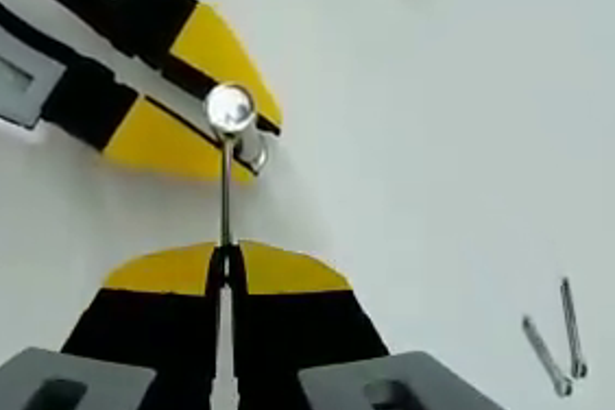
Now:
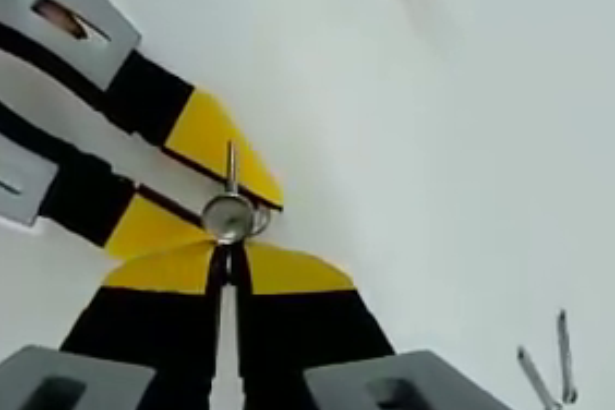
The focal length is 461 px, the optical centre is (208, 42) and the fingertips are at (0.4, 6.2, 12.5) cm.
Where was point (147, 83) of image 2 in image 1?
out of view
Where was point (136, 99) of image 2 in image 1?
[142, 13]
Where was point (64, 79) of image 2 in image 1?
out of view
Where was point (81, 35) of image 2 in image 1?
out of view
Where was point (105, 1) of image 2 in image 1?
out of view
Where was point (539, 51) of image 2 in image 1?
[522, 23]
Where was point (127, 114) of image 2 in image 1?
[132, 30]
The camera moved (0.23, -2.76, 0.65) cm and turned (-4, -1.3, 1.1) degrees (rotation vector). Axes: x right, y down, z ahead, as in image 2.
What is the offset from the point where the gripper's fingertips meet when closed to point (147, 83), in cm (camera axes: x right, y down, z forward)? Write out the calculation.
Same point in image 1: out of view, so can't triangulate
Depth by eye ~ 13.7 cm
Right of the camera = (x - centre x) * depth / focal length = (147 - 208) * 13.7 / 461 = -1.8 cm
Down from the camera = (y - centre y) * depth / focal length = (83 - 42) * 13.7 / 461 = 1.2 cm
Offset = (right, down, depth) - fingertips = (-1.8, 1.2, 13.7) - (0.4, 6.2, 12.5) = (-2.2, -5.0, 1.2) cm
Between the fingers? no
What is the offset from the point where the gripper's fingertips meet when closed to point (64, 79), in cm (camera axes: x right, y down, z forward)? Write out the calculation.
Same point in image 1: out of view, so can't triangulate
Depth by eye ~ 13.3 cm
Right of the camera = (x - centre x) * depth / focal length = (64 - 208) * 13.3 / 461 = -4.2 cm
Down from the camera = (y - centre y) * depth / focal length = (79 - 42) * 13.3 / 461 = 1.1 cm
Offset = (right, down, depth) - fingertips = (-4.2, 1.1, 13.3) - (0.4, 6.2, 12.5) = (-4.6, -5.1, 0.8) cm
Between the fingers? no
